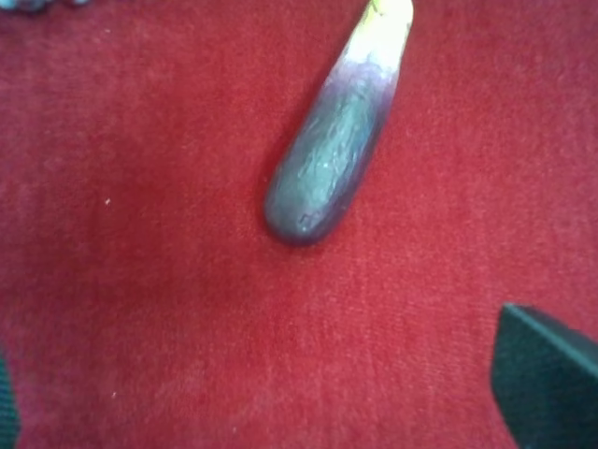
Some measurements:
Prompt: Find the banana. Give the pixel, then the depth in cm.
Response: I can't find the banana in this picture.

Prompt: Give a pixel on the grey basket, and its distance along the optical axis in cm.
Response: I don't see a grey basket.

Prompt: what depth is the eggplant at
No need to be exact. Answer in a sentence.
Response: That's 29 cm.

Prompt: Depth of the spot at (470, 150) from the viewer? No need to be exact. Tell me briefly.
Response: 32 cm, roughly.

